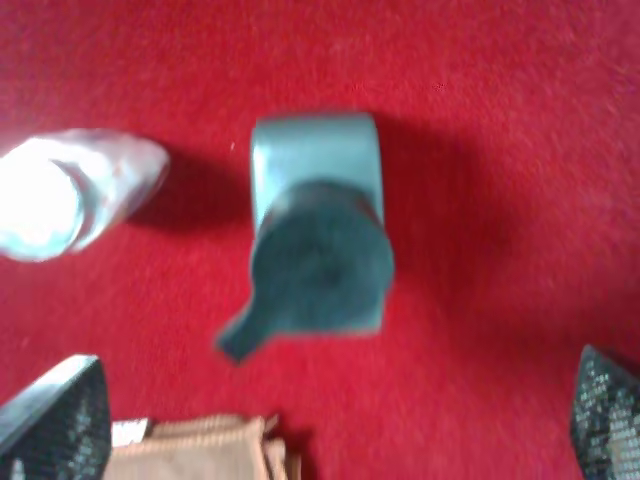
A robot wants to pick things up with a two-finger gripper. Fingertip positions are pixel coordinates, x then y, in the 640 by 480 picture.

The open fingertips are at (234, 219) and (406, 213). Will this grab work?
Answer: Yes

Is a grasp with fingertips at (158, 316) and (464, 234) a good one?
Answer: Yes

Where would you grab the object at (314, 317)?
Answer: [[226, 231], [412, 217]]

